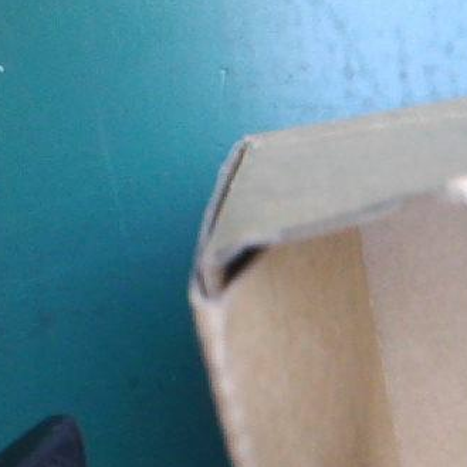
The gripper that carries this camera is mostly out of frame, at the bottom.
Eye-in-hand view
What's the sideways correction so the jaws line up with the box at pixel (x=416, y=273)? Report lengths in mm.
37 mm right to line up with the box at pixel (x=416, y=273).
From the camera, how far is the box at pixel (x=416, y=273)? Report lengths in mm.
The depth is 220 mm.
